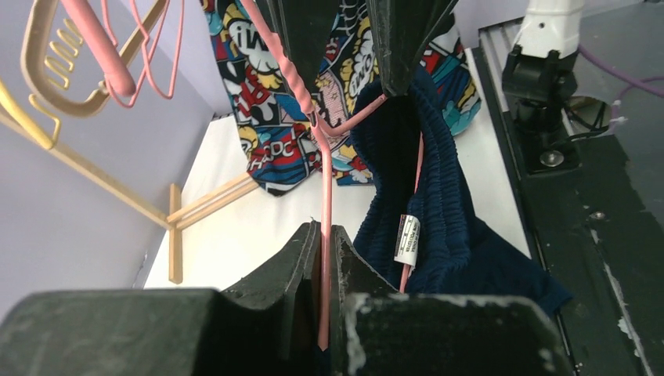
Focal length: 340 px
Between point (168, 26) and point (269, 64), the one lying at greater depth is point (168, 26).
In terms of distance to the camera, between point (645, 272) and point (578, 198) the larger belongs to point (578, 198).
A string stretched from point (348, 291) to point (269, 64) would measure fifty-eight centimetres.
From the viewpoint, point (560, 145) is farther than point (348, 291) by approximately forty-three centimetres.
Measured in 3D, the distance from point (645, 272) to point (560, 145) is twenty-one centimetres.
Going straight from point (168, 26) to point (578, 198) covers eighty-nine centimetres.
